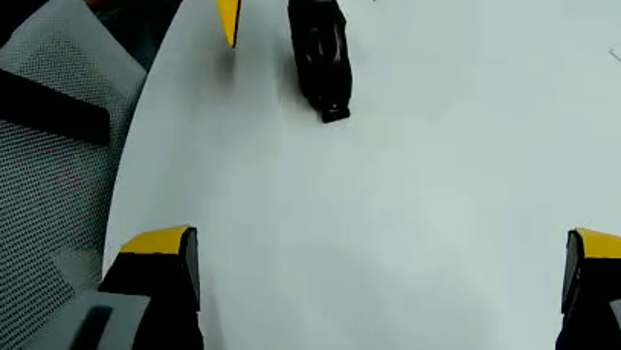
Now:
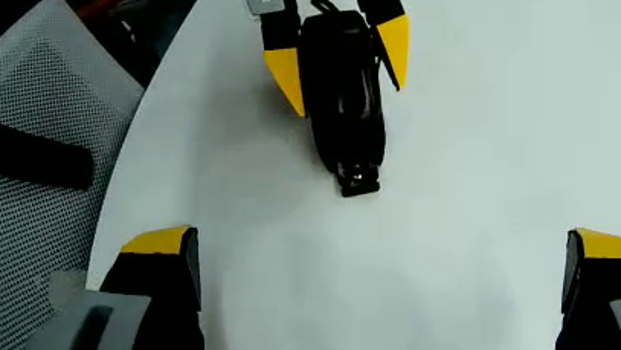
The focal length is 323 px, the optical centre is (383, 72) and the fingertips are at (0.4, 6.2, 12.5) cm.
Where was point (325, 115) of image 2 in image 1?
[307, 61]
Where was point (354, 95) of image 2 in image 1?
[329, 43]
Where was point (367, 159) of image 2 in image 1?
[340, 99]
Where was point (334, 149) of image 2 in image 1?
[317, 91]
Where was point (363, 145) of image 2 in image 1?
[336, 85]
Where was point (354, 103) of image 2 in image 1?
[329, 48]
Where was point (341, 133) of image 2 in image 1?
[319, 74]
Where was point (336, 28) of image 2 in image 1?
out of view
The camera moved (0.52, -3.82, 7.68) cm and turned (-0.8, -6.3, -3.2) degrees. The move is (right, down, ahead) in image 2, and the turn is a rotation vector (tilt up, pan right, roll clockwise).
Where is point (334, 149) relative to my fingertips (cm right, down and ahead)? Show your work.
Match in image 1: (317, 91)
Lens distortion: small
With the camera's turn undone = (317, 91) rotated by (0.8, 6.3, 3.2) degrees = (353, 84)
Shift in y = 84 - 149 = -65 px
Pixels from centre = 84 - 72 = 12 px
Depth = (focal length * move down - pixels from centre * move ahead) / shift = (323 * (-3.82) - 12 * 7.68) / (-65) = (-1233.86 - 92.16) / (-65) = -1326.02 / (-65) = 20.4 cm
Right of the camera = (x - centre x) * depth / focal length = (334 - 383) * 20.4 / 323 = -3.1 cm
Down from the camera = (y - centre y) * depth / focal length = (149 - 72) * 20.4 / 323 = 4.9 cm
From the fingertips = (right, down, depth) - fingertips = (-3.1, 4.9, 20.4) - (0.4, 6.2, 12.5) = (-3.5, -1.3, 7.9) cm
Between the fingers? no
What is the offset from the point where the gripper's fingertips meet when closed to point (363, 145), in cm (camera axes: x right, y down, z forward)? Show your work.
Match in image 1: (336, 85)
Lens distortion: small
With the camera's turn undone = (336, 85) rotated by (0.8, 6.3, 3.2) degrees = (371, 79)
Shift in y = 79 - 145 = -66 px
Pixels from centre = 79 - 72 = 7 px
Depth = (focal length * move down - pixels from centre * move ahead) / shift = (323 * (-3.82) - 7 * 7.68) / (-66) = (-1233.86 - 53.76) / (-66) = -1287.62 / (-66) = 19.5 cm
Right of the camera = (x - centre x) * depth / focal length = (363 - 383) * 19.5 / 323 = -1.2 cm
Down from the camera = (y - centre y) * depth / focal length = (145 - 72) * 19.5 / 323 = 4.4 cm
From the fingertips = (right, down, depth) - fingertips = (-1.2, 4.4, 19.5) - (0.4, 6.2, 12.5) = (-1.6, -1.8, 7.0) cm
Between the fingers? no
